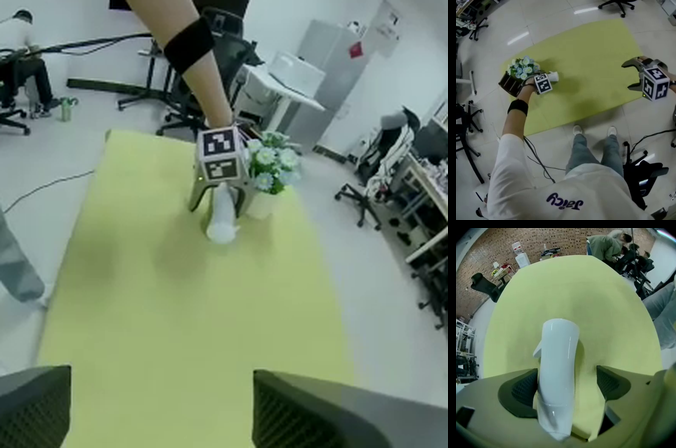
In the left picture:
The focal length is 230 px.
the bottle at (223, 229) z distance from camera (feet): 1.6
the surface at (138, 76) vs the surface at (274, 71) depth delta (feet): 1.5
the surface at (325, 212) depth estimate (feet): 7.7
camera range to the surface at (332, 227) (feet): 7.3
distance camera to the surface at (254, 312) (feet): 1.4
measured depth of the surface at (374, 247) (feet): 7.7
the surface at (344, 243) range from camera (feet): 7.1
